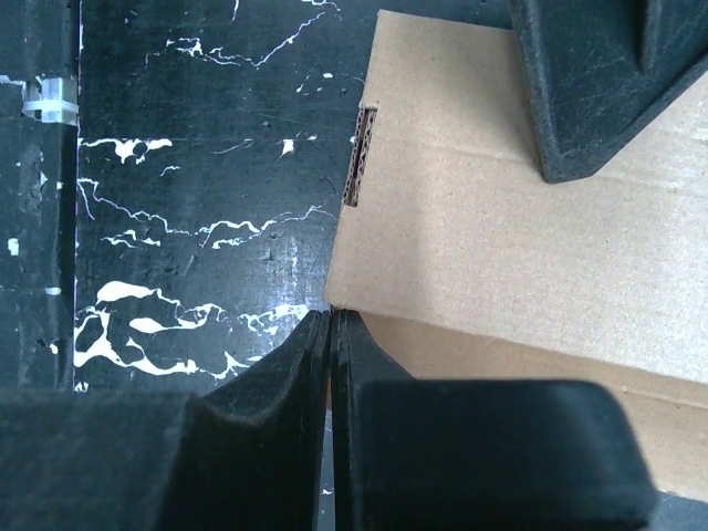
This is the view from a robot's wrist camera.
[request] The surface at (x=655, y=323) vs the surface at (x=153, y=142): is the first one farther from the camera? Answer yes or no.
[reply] No.
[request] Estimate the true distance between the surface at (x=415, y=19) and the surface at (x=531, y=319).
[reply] 9.3 centimeters.
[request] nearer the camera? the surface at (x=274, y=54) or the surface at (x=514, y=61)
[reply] The surface at (x=514, y=61).
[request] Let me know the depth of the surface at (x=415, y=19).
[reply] 12.6 centimeters.
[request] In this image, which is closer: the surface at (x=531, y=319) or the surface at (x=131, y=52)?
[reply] The surface at (x=531, y=319).
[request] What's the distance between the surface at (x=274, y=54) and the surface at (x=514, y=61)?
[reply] 10.6 centimeters.
